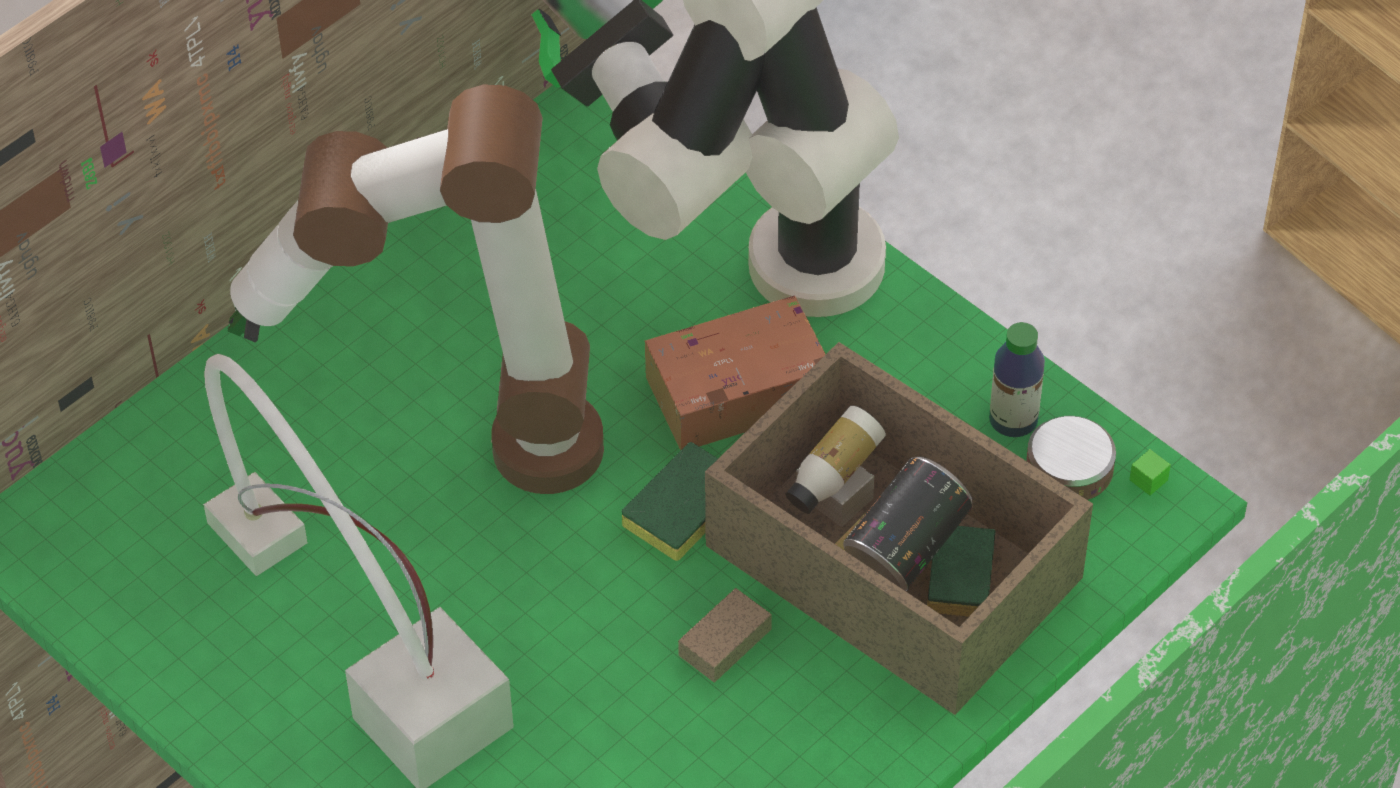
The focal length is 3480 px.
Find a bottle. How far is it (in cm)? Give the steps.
Position in the image: (835, 458)
Endpoints: (795, 506), (871, 416)
Size in pixels = sqrt((871 - 795)**2 + (506 - 416)**2) = 118 px
True size ~ 11.3 cm
Distance from the camera = focal length * true size / size in pixels = 3480 * 11.3 / 118 = 333.3 cm
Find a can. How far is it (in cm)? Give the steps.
Position in the image: (1074, 454)
Endpoints: (1037, 427), (1112, 474)
Size in pixels = sqrt((1112 - 1037)**2 + (474 - 427)**2) = 89 px
True size ~ 8.7 cm
Distance from the camera = focal length * true size / size in pixels = 3480 * 8.7 / 89 = 340.2 cm
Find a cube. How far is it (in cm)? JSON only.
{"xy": [1149, 472], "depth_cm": 334.9}
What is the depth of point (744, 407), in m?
3.382
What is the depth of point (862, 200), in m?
4.845
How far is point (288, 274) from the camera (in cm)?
316.1
